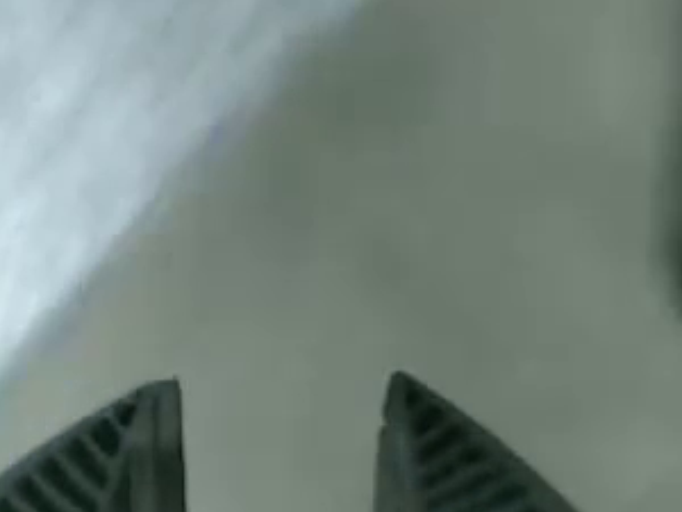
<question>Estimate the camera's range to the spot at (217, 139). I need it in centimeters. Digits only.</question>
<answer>19.4</answer>
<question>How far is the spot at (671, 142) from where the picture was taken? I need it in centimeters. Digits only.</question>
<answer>19.7</answer>
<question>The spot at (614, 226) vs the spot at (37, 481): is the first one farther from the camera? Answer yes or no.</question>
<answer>Yes.</answer>
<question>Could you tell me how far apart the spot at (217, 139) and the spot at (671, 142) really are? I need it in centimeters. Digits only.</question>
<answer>8.5</answer>
